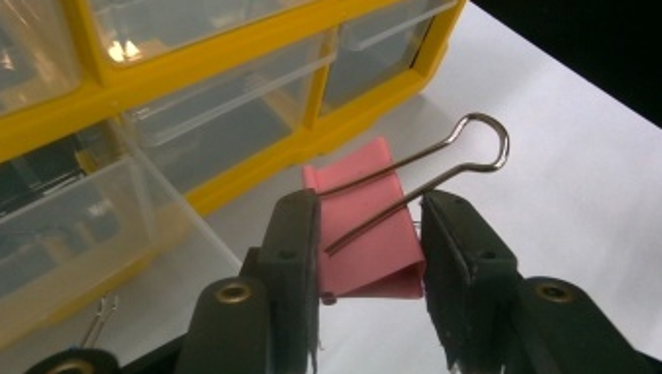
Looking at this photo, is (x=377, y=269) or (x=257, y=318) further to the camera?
(x=377, y=269)

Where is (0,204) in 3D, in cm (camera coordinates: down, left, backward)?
(0.9, 17.1, -21.7)

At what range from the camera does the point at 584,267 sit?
30.0 cm

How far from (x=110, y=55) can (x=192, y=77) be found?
3.2 cm

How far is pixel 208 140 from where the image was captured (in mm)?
228

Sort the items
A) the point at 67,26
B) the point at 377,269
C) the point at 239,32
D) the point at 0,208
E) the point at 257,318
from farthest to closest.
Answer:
the point at 0,208, the point at 239,32, the point at 67,26, the point at 377,269, the point at 257,318

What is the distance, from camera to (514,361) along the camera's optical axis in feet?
0.233

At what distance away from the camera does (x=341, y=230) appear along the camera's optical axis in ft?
0.325

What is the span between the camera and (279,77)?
20.8 centimetres

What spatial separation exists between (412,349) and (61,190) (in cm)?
19.1

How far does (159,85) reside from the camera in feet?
0.534

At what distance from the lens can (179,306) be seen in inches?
8.89

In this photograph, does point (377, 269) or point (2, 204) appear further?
point (2, 204)

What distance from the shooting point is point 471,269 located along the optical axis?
2.85 inches

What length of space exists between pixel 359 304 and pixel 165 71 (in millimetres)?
163

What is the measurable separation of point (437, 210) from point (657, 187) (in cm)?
37.8

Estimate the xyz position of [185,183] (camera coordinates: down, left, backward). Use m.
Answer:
(-0.002, 0.080, -0.233)
